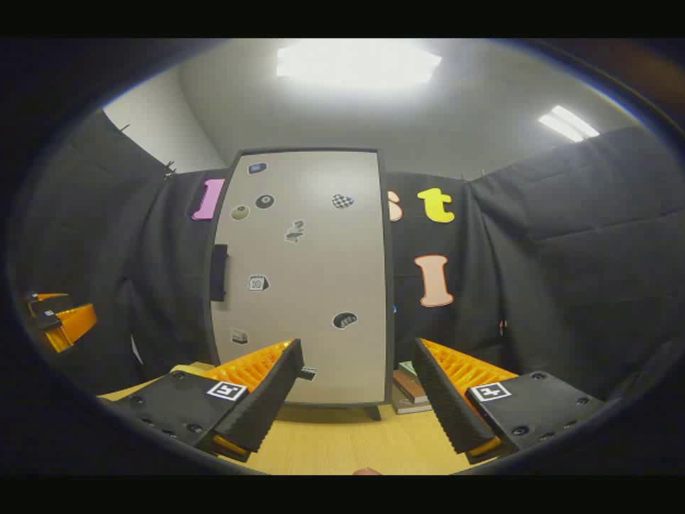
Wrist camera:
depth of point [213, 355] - 0.38 m.
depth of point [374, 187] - 0.49 m.
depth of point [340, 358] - 0.39 m.
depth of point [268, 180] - 0.49 m.
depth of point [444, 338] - 1.04 m.
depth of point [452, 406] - 0.07 m.
